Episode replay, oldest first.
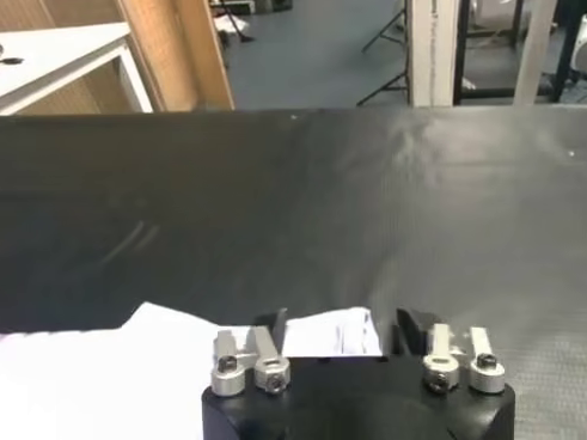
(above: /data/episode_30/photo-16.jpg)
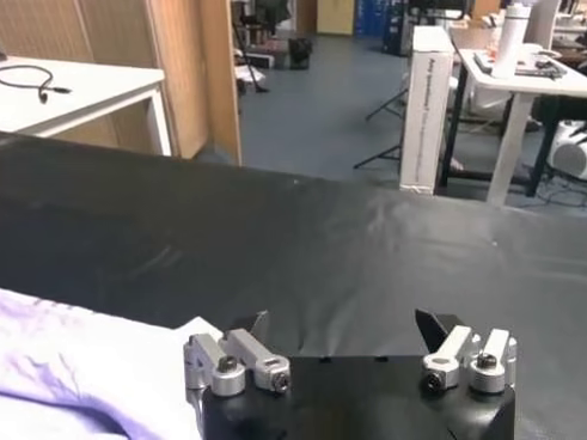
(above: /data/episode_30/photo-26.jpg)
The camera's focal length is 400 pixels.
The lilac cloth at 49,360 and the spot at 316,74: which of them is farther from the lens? The spot at 316,74 is farther.
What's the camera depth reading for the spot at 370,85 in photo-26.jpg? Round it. It's 169 inches away.
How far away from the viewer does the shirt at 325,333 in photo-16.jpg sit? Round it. Somewhere near 10 inches.
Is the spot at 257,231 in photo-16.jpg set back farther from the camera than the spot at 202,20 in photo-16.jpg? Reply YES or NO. NO
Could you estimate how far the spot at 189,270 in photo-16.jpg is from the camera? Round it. Somewhere near 12 inches.
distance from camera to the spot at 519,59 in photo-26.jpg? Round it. Its depth is about 51 inches.
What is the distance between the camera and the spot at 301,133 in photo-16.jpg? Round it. I'd say 17 inches.
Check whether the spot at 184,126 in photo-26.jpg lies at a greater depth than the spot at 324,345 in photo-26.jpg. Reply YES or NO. YES
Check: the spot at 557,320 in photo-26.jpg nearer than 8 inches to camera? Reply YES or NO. NO
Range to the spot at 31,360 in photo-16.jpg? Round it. It's about 10 inches away.
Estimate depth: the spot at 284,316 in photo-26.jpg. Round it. 14 inches from the camera.
